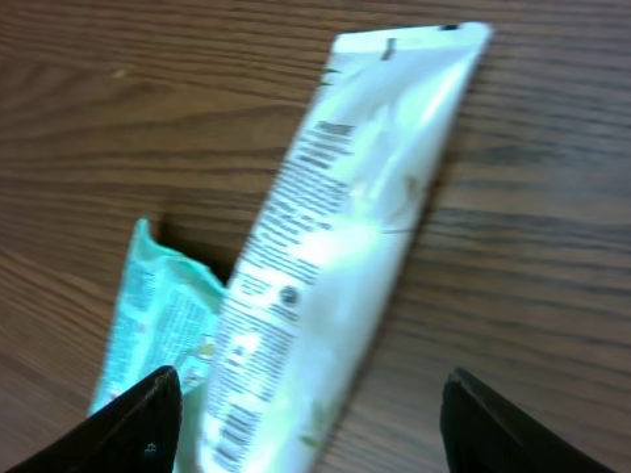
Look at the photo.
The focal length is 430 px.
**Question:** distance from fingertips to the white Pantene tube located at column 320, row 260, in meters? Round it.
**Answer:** About 0.06 m

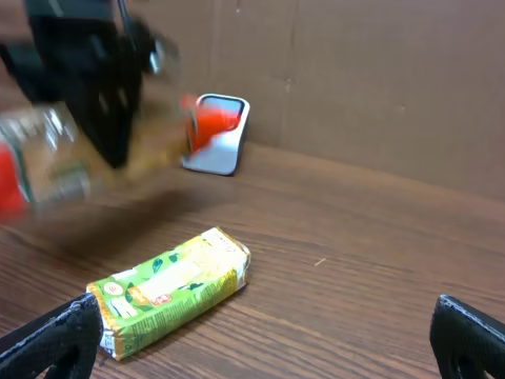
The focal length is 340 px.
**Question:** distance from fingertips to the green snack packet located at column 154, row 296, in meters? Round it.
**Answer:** About 0.20 m

